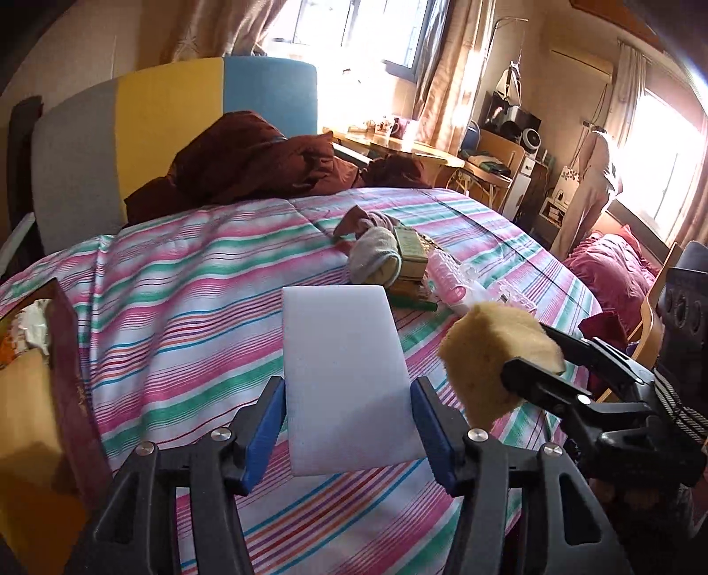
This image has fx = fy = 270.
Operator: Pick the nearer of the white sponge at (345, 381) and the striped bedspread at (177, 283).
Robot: The white sponge.
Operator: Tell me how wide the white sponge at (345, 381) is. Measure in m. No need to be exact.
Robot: 0.06 metres.
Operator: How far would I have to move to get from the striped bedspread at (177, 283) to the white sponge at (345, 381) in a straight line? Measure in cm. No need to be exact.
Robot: 23 centimetres.
